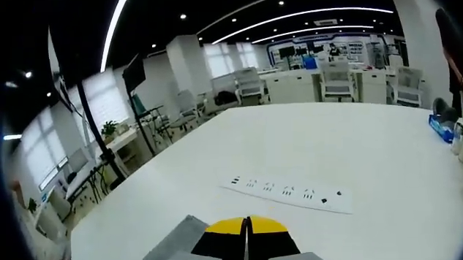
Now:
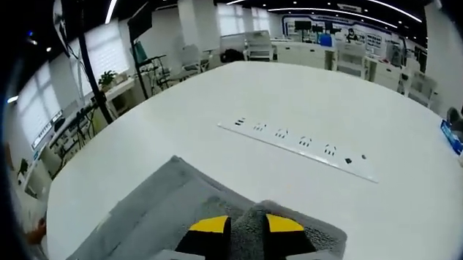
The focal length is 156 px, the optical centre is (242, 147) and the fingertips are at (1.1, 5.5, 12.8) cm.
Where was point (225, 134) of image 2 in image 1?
[226, 193]
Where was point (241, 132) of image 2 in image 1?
[237, 190]
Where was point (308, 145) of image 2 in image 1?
[290, 194]
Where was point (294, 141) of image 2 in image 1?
[279, 192]
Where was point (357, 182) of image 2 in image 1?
[334, 217]
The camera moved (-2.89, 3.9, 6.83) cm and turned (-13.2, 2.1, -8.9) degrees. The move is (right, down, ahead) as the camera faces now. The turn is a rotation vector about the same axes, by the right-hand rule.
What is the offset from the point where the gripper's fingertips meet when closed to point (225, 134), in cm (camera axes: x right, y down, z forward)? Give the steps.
In image 1: (226, 193)
Lens distortion: too large to triangulate
Estimated depth: about 27.2 cm
Right of the camera = (x - centre x) * depth / focal length = (225 - 242) * 27.2 / 156 = -3.0 cm
Down from the camera = (y - centre y) * depth / focal length = (134 - 147) * 27.2 / 156 = -2.3 cm
Offset = (right, down, depth) - fingertips = (-3.0, -2.3, 27.2) - (1.1, 5.5, 12.8) = (-4.1, -7.8, 14.4) cm
Is that point where the fingertips would close? no
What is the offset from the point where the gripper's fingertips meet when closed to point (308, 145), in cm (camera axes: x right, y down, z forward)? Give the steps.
In image 1: (290, 194)
Lens distortion: small
With the camera's turn undone = (290, 194) rotated by (13.2, -2.1, 8.9) degrees = (277, 163)
Disparity in x = 277 - 308 = -31 px
Pixels from centre = 277 - 242 = 35 px
Depth = (focal length * move right - pixels from centre * move ahead) / disparity = (156 * (-2.89) - 35 * 6.83) / (-31) = (-450.84 - 239.05) / (-31) = -689.89 / (-31) = 22.3 cm
Right of the camera: about 10.1 cm
Down from the camera: about -0.3 cm
Offset = (right, down, depth) - fingertips = (10.1, -0.3, 22.3) - (1.1, 5.5, 12.8) = (9.0, -5.8, 9.5) cm
Is that point where the fingertips would close? no
